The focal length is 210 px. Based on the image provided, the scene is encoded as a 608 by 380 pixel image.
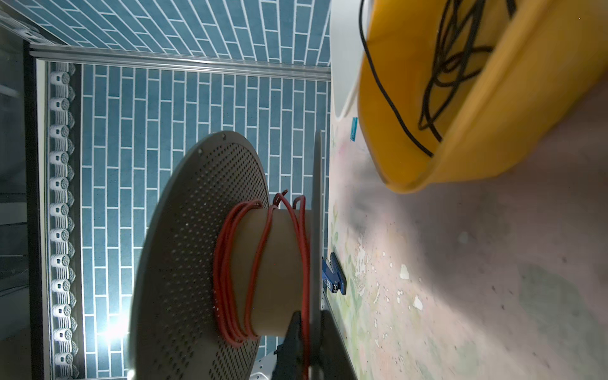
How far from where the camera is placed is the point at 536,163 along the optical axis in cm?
12.0

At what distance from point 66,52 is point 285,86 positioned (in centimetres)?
68.5

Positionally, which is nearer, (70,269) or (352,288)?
(352,288)

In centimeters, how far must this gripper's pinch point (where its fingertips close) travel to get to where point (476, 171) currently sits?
12.1

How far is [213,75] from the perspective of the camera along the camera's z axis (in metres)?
0.741

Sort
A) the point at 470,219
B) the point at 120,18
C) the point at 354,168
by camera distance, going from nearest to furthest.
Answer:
the point at 470,219 < the point at 354,168 < the point at 120,18

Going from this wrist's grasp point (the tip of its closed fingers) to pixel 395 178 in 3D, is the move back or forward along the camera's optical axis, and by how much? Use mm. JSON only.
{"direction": "forward", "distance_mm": 62}

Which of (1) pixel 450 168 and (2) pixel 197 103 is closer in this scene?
(1) pixel 450 168

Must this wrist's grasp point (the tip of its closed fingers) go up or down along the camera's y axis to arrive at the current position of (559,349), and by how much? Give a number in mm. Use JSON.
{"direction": "down", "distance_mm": 21}

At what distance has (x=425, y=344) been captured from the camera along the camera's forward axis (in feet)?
0.700

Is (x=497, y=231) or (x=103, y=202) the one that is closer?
(x=497, y=231)

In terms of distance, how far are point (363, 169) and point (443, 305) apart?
0.820ft

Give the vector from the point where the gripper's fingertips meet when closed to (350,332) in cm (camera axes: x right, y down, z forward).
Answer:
(8.9, 21.6, 36.3)

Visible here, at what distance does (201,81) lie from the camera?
738 mm

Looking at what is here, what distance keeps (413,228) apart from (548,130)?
0.142 meters

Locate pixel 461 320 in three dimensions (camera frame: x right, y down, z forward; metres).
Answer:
(0.121, 0.090, 0.170)

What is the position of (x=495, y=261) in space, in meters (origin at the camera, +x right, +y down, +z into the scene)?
(0.125, 0.039, 0.144)

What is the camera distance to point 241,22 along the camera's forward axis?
21.97 inches

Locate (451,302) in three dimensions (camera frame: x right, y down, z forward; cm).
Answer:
(12.0, 8.2, 18.1)

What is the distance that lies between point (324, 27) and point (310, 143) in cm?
32.0

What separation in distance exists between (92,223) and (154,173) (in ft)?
0.835

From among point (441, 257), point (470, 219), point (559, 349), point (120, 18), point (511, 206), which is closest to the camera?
point (559, 349)

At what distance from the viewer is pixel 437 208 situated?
0.654 ft

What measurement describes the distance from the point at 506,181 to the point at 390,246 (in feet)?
0.556

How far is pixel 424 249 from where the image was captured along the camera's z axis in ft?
0.712

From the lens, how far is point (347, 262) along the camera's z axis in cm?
48.7

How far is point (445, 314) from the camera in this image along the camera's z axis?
0.187 meters
